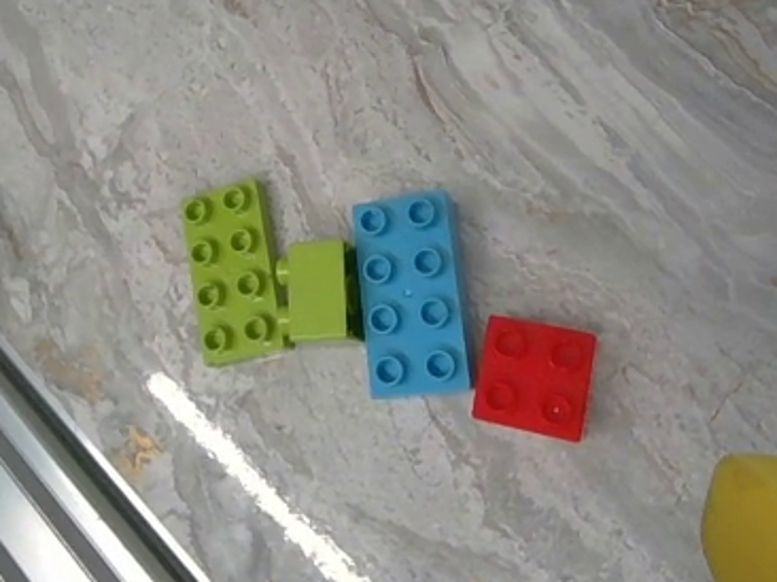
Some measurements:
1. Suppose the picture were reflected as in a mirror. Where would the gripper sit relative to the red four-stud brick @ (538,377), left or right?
Right
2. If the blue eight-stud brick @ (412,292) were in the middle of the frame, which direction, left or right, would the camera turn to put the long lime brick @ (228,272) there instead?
Left
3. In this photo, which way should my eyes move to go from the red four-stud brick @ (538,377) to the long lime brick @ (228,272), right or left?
Left
